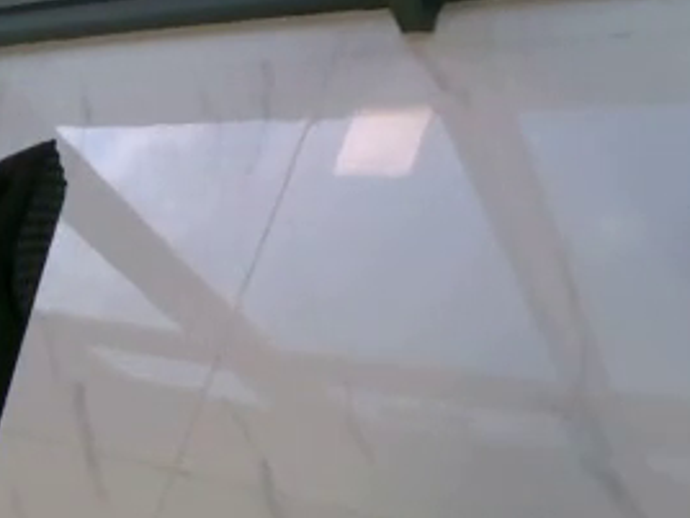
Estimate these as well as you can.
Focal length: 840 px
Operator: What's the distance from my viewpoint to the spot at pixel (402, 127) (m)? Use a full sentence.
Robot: The camera's distance to the spot at pixel (402, 127) comes out to 1.44 m.
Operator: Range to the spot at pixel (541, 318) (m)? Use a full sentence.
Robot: The camera depth at the spot at pixel (541, 318) is 1.18 m.
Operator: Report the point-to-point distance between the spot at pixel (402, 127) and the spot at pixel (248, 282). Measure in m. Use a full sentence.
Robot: As the crow flies, the spot at pixel (402, 127) to the spot at pixel (248, 282) is 0.37 m.
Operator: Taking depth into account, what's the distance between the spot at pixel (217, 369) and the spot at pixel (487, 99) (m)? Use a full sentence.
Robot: In the real scene, the spot at pixel (217, 369) and the spot at pixel (487, 99) are separated by 0.63 m, point to point.
